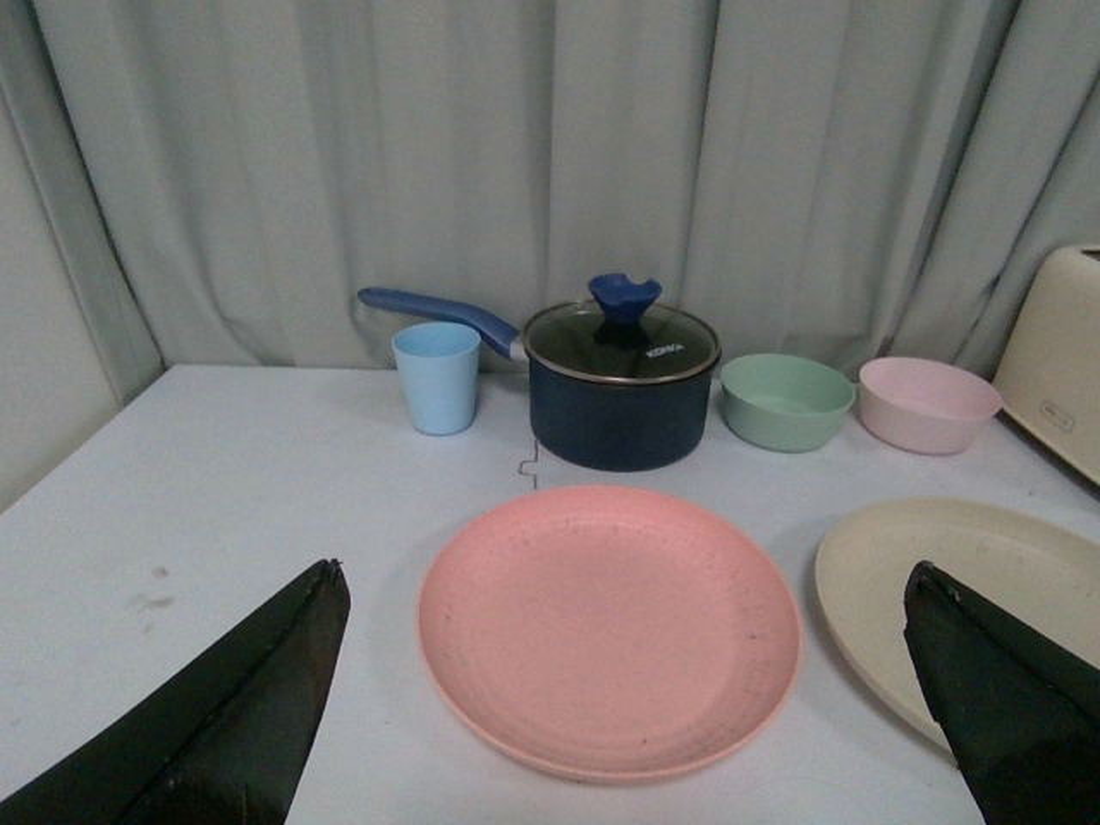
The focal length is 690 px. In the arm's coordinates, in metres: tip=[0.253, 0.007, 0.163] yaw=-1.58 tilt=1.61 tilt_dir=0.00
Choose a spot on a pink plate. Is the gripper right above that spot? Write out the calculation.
Pink plate: pixel (609, 628)
Going straight down, the gripper lands: below the picture
Offset right in the picture ≈ 0.036 m
Offset up in the picture ≈ 0.241 m
Picture right, in the arm's axes = (cos(yaw), sin(yaw)) = (cos(-1.58), sin(-1.58)) = (-0.009, -1.000)
Picture up, in the arm's axes = (-sin(yaw), cos(yaw)) = (1.000, -0.009)
Move = offset right × picture right + offset up × picture up = 0.036 × (-0.009, -1.000) + 0.241 × (1.000, -0.009) = (0.241, -0.038) m
New position = tip + move = (0.253, 0.007) + (0.241, -0.038) = (0.494, -0.031) m
Distance to move = √(0.241² + (-0.038)²) = 0.244 m
Lined up (within 0.02 m)? 0.244 ≥ 0.02, so no
